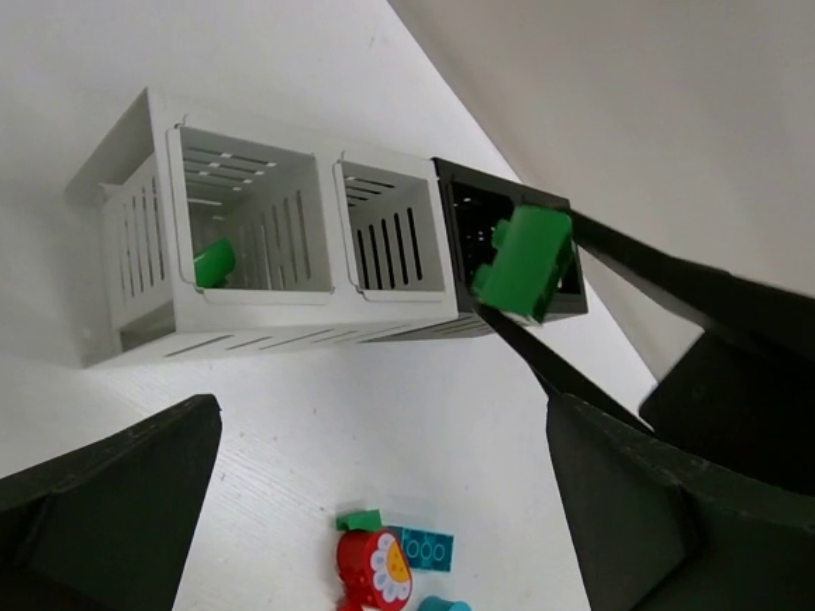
Q: Would the gripper have to move left or right to meet the white container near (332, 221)?
A: Left
Q: what depth is the white container at
A: About 11.5 inches
